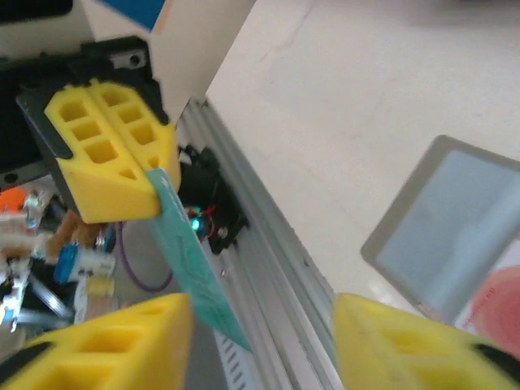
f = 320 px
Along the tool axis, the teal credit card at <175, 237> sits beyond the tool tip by 4.2cm.
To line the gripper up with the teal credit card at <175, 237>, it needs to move 3.6cm to the left.
